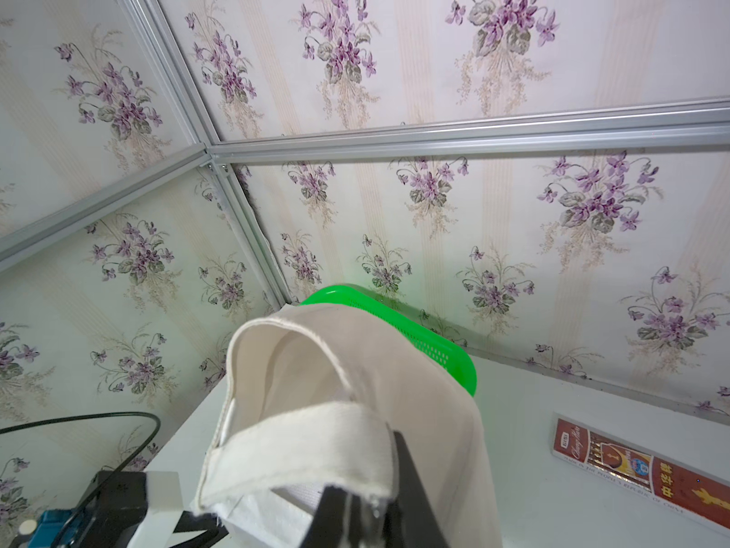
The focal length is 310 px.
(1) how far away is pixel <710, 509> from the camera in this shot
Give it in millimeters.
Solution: Around 351 millimeters.
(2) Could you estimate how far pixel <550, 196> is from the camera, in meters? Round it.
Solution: Around 0.41 meters.
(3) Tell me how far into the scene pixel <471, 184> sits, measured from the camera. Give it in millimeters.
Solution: Around 449 millimeters.
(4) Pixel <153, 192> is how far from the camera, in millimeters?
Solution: Around 561 millimeters.
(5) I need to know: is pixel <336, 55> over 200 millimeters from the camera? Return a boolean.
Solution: True
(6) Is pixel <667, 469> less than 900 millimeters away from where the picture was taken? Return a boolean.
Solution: True
